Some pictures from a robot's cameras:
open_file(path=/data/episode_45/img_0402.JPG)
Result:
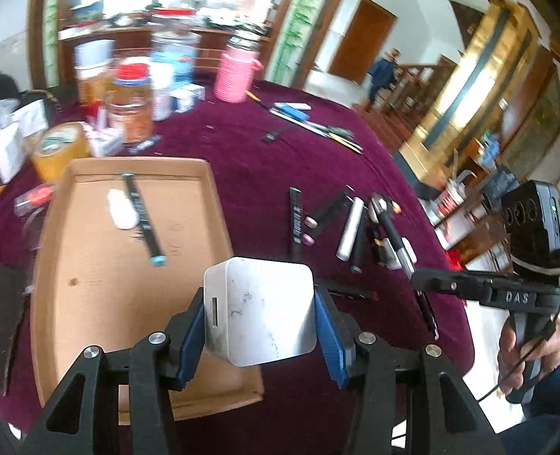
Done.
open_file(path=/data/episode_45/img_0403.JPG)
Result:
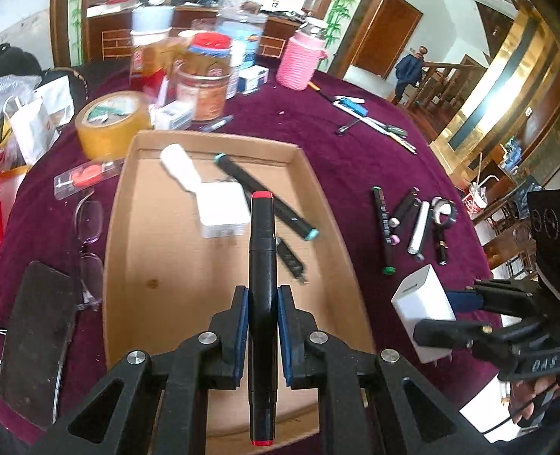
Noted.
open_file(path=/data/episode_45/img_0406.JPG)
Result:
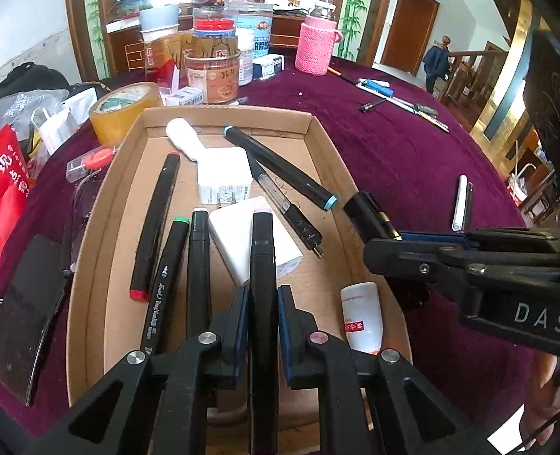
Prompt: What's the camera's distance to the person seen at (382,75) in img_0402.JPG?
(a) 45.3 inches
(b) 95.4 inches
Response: (b) 95.4 inches

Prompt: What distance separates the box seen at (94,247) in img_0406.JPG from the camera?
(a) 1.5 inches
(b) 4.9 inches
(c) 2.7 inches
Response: (b) 4.9 inches

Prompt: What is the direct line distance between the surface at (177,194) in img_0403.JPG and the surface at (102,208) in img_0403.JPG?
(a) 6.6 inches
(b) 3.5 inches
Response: (b) 3.5 inches

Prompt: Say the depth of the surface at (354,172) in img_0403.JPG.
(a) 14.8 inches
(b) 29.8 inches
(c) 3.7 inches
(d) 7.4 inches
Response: (a) 14.8 inches

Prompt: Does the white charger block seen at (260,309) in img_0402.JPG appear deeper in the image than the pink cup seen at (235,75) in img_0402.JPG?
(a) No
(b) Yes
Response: (a) No

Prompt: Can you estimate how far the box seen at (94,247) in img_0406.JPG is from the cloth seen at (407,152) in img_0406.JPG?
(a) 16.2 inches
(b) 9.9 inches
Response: (a) 16.2 inches

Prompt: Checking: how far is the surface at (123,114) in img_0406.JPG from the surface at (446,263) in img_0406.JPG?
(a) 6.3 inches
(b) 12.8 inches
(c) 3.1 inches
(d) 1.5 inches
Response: (b) 12.8 inches

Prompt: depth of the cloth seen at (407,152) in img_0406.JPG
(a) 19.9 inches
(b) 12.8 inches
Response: (b) 12.8 inches

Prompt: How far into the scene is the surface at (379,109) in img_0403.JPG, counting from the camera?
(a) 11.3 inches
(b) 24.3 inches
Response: (b) 24.3 inches

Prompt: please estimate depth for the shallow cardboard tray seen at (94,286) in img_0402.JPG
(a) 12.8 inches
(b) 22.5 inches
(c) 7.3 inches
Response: (c) 7.3 inches

